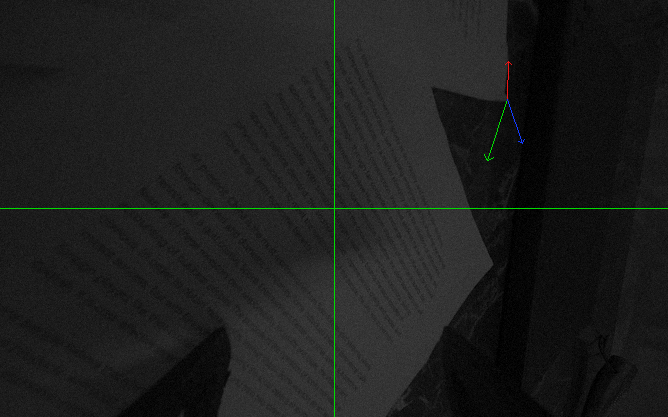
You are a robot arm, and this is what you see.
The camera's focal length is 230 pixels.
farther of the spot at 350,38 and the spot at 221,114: the spot at 350,38
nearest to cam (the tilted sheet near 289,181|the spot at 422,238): the tilted sheet near 289,181
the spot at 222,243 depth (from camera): 9.1 cm
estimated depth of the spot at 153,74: 7.5 cm
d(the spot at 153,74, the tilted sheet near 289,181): 5.5 cm
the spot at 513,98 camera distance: 17.8 cm
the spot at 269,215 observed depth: 9.8 cm
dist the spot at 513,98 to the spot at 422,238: 13.1 cm
